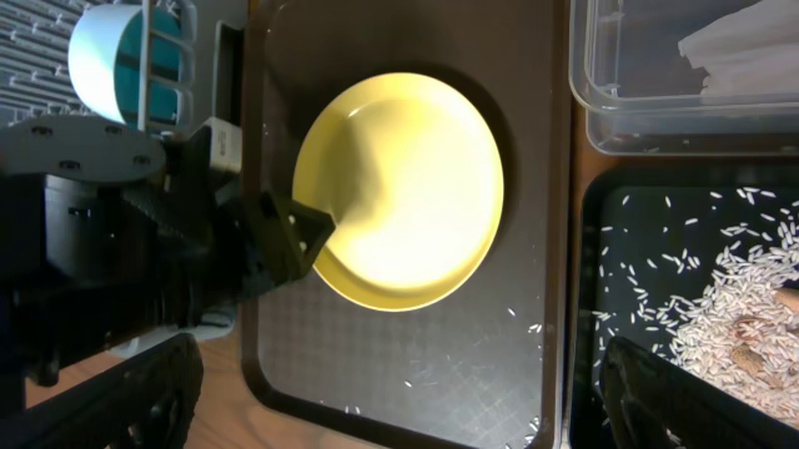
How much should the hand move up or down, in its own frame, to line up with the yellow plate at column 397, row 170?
down 28 millimeters

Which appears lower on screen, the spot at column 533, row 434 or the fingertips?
the spot at column 533, row 434

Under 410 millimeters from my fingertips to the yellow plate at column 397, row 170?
yes

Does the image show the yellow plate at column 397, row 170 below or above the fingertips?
above

